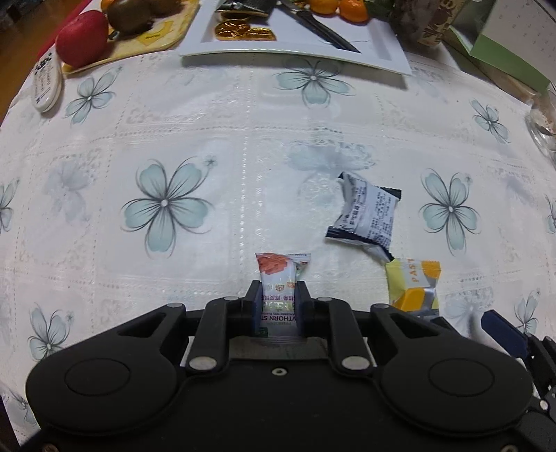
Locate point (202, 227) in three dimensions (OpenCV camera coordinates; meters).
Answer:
(-0.058, 0.000, 0.187)

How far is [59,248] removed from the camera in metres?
0.172

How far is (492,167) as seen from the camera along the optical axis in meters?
0.227

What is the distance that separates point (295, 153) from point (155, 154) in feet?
0.394

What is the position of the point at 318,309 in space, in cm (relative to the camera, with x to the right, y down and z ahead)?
(1.6, 3.5, 10.8)

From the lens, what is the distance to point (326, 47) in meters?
0.217

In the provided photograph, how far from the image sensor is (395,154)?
21.5 cm

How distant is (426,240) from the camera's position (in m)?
0.198

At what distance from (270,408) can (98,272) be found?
193 millimetres

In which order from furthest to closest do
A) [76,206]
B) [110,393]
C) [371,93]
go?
1. [371,93]
2. [76,206]
3. [110,393]

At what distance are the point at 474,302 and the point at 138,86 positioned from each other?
399 mm

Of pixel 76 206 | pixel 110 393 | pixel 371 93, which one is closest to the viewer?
pixel 110 393

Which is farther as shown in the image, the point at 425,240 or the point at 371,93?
the point at 371,93

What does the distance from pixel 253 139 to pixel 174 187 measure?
7.6cm

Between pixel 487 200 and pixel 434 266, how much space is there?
11.9 centimetres

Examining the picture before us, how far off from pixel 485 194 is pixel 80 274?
1.321ft

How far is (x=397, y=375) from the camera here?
0.052 m

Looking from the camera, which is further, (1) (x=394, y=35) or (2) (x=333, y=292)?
(1) (x=394, y=35)

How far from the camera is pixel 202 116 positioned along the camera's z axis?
0.686ft

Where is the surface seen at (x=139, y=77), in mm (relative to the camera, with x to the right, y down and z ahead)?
(-155, -164, 217)

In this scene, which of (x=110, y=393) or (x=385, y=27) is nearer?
(x=110, y=393)

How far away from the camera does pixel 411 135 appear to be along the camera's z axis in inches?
8.77

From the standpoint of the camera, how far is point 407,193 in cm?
20.7
